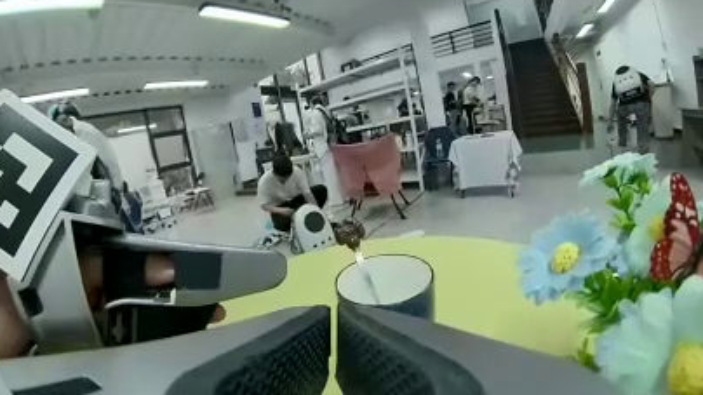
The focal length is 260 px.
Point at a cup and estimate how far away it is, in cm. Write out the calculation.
Position in the image: (385, 286)
Endpoints: (336, 286), (434, 286)
Size in pixels = 434 − 336 = 98 px
Actual size ≈ 7.8 cm
Depth = focal length × actual size ÷ size in pixels = 260 × 7.8 ÷ 98 = 20.7 cm
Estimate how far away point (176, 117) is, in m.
5.861
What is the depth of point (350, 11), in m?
4.101
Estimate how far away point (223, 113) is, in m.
6.052
